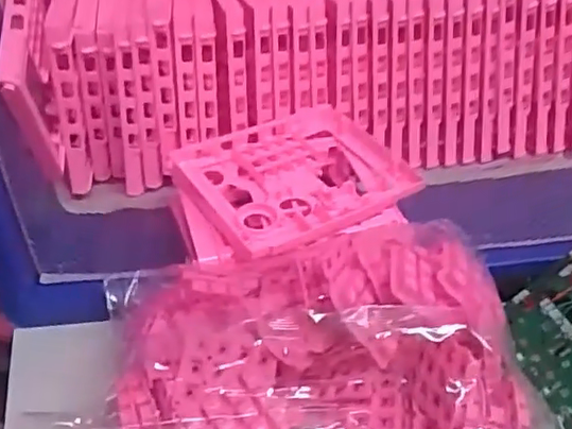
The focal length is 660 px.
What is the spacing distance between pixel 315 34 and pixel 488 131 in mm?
192

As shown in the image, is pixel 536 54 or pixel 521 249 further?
pixel 536 54

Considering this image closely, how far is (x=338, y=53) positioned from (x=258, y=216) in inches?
7.00

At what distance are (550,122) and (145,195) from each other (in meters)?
0.388

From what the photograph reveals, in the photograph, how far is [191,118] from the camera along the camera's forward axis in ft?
1.922

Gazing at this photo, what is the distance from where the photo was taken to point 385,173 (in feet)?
1.836

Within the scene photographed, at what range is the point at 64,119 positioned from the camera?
1.852 ft

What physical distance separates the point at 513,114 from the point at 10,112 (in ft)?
1.433

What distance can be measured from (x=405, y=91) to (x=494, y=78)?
3.07 inches

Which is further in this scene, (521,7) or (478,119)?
(478,119)

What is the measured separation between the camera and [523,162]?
64.2cm

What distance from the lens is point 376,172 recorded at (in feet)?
1.881

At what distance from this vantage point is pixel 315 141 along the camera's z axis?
58.3 cm

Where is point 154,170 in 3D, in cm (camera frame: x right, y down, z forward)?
(-12.3, -4.0, 61.5)

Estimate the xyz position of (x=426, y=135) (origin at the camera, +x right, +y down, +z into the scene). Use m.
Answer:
(0.133, -0.074, 0.634)

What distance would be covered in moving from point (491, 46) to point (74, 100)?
361 millimetres

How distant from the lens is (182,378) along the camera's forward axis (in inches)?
15.25

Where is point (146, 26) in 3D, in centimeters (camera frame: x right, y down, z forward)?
(-11.3, -15.2, 54.5)

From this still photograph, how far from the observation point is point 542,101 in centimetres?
61.9

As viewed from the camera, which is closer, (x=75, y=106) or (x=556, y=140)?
(x=75, y=106)

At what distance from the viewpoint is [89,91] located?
0.584m
